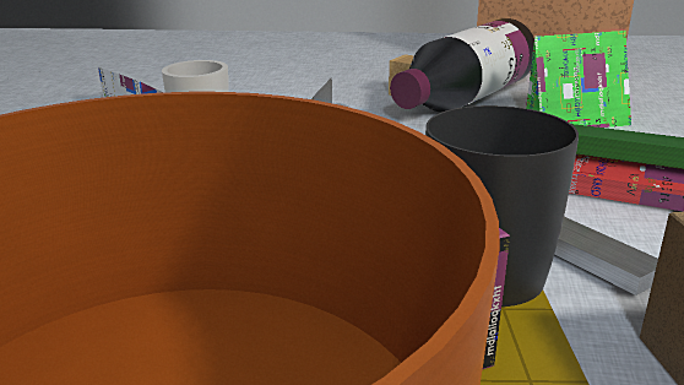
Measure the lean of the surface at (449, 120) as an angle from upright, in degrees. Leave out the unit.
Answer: 0
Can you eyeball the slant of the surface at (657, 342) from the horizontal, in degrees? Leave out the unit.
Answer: 90
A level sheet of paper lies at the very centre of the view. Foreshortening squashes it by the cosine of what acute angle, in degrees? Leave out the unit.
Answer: 65
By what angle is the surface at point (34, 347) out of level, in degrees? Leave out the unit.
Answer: 0
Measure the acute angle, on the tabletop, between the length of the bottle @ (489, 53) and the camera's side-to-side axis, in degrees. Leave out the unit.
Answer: 49
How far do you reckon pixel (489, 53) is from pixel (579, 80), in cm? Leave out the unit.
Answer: 7.6
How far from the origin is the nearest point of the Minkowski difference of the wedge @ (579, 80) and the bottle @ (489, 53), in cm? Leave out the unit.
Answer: 3.6
